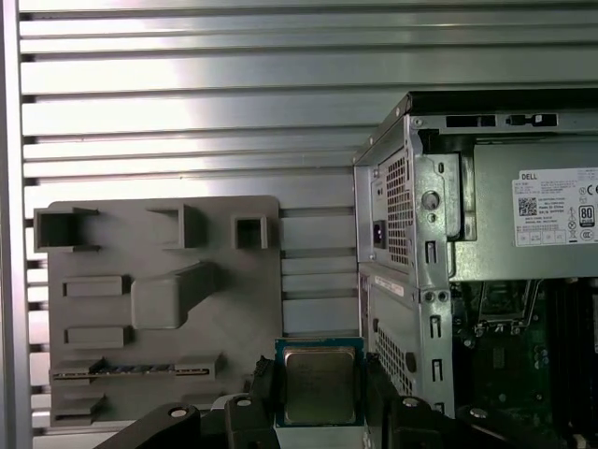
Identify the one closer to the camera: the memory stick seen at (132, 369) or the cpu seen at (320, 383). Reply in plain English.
The nearer to the camera, of the memory stick seen at (132, 369) and the cpu seen at (320, 383), is the cpu.

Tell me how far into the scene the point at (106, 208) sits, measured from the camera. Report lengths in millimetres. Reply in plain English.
Judging by eye, the point at (106, 208) is 348 millimeters from the camera.

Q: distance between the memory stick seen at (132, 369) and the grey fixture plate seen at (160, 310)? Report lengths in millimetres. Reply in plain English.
The grey fixture plate seen at (160, 310) lies at a distance from the memory stick seen at (132, 369) of about 167 millimeters.

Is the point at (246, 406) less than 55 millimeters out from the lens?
No.

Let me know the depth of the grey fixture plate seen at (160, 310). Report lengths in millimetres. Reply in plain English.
The grey fixture plate seen at (160, 310) is at a depth of 209 millimeters.

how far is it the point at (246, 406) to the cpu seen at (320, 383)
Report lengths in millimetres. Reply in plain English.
Measured in 3D, the distance from the point at (246, 406) to the cpu seen at (320, 383) is 51 millimeters.

